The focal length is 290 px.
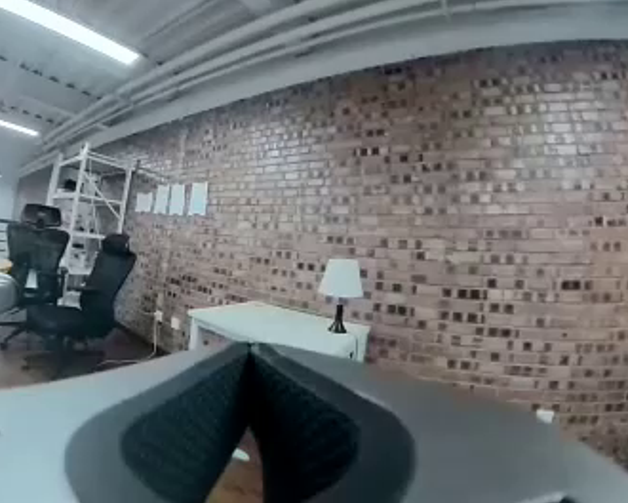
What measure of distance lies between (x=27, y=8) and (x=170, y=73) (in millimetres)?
1345

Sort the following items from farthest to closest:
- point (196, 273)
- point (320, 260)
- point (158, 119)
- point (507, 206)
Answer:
point (158, 119), point (196, 273), point (320, 260), point (507, 206)

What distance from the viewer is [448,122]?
143.1 cm

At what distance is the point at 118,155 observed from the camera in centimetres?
285.2

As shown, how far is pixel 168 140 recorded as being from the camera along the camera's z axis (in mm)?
2419

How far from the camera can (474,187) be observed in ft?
4.56

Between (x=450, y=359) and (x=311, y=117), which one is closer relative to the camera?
(x=450, y=359)

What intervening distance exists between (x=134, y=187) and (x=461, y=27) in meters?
3.21

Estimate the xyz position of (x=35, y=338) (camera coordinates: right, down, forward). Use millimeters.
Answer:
(-2283, 870, 1734)

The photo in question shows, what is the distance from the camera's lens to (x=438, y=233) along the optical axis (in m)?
1.46

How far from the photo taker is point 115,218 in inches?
106.74

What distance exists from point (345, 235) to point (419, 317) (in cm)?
59.1

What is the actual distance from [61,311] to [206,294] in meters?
1.08

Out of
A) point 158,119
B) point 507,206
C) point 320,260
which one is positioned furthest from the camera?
point 158,119

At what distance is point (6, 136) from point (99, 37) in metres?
4.44

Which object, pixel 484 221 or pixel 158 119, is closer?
pixel 484 221

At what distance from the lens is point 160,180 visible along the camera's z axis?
242.5 cm

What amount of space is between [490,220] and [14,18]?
152.95 inches

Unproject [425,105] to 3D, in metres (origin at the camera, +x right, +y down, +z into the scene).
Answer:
(0.658, -0.789, 1.475)

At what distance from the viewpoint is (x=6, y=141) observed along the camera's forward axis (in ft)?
9.84

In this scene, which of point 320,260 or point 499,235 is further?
point 320,260

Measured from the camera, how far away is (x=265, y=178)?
75.14 inches

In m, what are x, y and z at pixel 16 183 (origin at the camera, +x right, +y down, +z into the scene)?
(-5.595, -1.051, 3.525)
